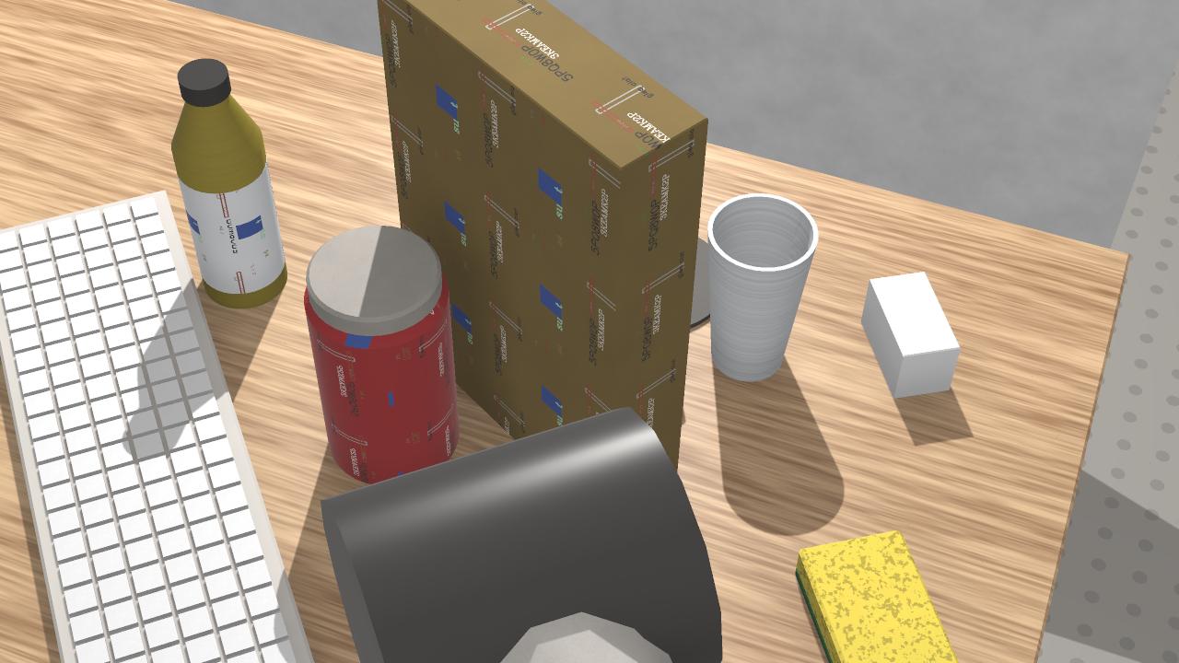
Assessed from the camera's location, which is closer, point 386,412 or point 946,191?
point 386,412

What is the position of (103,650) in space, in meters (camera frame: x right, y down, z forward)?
(-0.268, 0.176, 0.892)

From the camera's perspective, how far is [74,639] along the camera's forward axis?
0.90 meters

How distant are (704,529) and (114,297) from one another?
1.373 ft

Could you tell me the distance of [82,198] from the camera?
3.789ft

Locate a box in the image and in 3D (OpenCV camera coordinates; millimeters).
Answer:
(548, 209), at (-21, -62, 828)

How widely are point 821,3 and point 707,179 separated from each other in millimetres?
414

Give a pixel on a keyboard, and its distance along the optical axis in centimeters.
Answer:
[135, 448], 98.5 centimeters

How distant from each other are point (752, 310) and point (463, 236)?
188 mm

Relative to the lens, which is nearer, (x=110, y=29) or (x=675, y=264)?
(x=675, y=264)

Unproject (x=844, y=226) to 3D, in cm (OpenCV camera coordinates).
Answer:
(18.0, -7.4, 114.5)

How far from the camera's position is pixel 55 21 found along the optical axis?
4.231 ft

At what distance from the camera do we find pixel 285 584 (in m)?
0.93

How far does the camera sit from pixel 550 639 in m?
0.48

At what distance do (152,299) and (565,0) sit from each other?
69.3 cm

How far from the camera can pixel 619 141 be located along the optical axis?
76.6 cm

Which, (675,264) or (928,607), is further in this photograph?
(928,607)

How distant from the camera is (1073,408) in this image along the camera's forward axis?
3.404ft

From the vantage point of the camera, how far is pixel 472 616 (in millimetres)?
482
